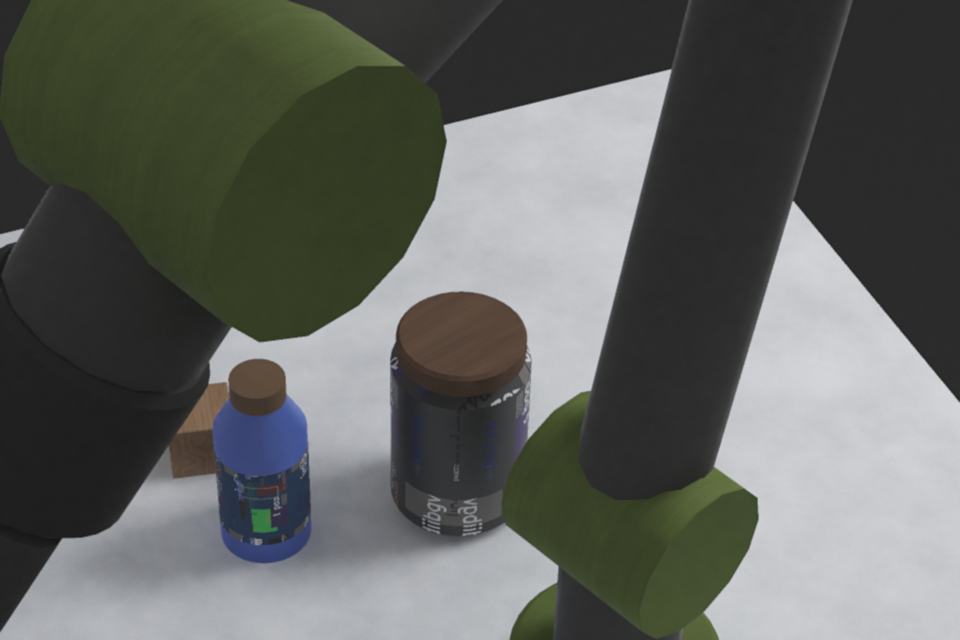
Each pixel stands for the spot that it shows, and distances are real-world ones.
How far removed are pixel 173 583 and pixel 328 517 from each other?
0.313ft

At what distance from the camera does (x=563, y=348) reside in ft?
4.47

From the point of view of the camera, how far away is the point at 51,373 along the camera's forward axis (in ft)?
2.02

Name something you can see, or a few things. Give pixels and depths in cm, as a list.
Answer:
- bottle (262, 465): 117.7 cm

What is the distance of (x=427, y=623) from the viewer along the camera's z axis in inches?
47.30

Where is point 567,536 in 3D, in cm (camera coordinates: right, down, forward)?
(4.1, 10.1, 105.2)

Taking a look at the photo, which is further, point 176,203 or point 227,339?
point 227,339

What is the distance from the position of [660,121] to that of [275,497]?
350mm

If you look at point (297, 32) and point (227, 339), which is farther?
point (227, 339)

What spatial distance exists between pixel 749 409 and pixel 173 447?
1.110 ft

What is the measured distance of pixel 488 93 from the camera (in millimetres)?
2994

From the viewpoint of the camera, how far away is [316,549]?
123.8 cm

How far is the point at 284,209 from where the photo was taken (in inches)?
22.89

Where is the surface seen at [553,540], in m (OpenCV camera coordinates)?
(0.035, 0.104, 1.060)

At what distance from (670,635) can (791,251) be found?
1.297ft

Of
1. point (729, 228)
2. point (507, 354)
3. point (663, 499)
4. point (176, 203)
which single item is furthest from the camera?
point (507, 354)

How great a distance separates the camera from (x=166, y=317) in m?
0.61

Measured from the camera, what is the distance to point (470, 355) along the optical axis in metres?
1.18
